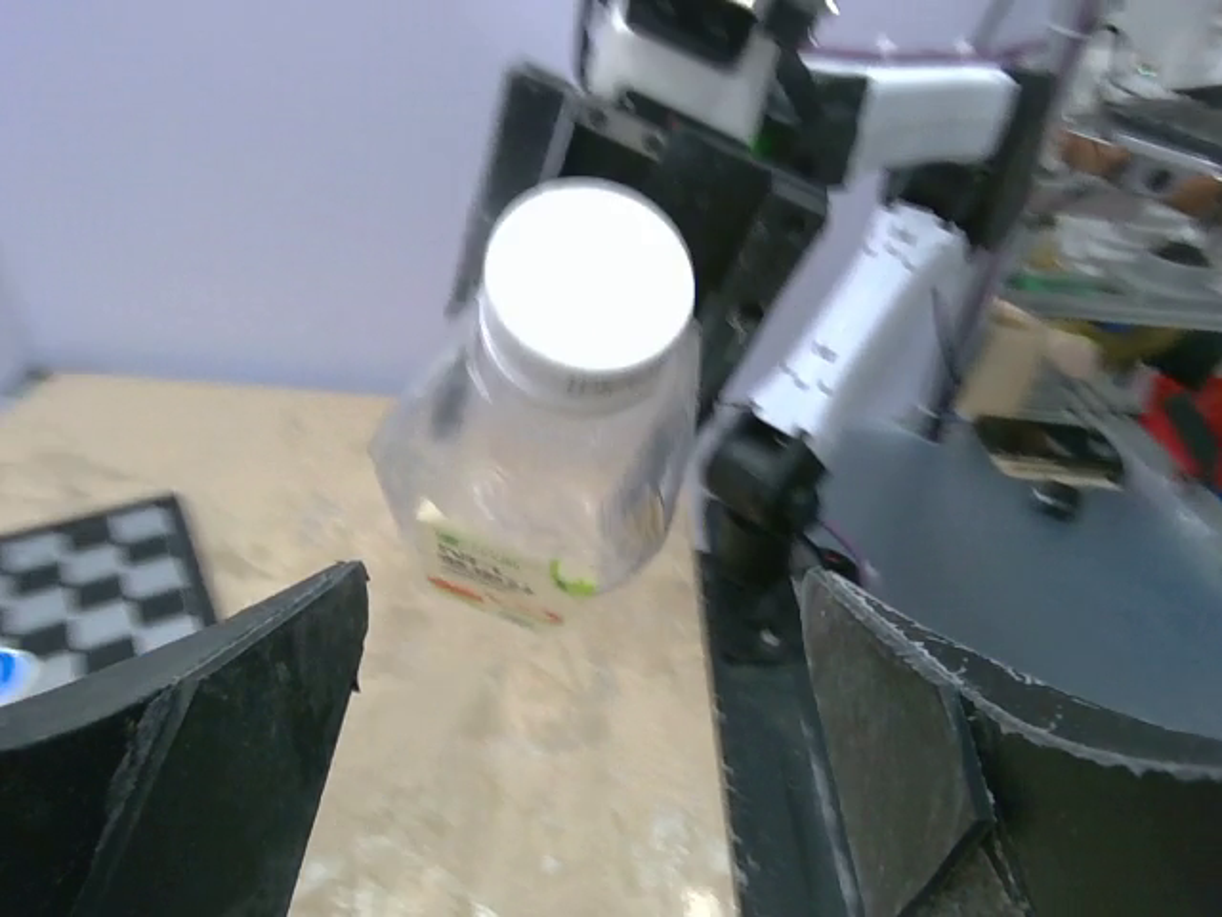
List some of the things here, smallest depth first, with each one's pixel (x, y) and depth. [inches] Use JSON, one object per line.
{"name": "black and white checkerboard", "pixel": [83, 597], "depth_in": 21.0}
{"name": "metal shelf", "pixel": [1148, 153], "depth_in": 23.7}
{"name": "metal shelf", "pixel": [1129, 306], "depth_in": 48.8}

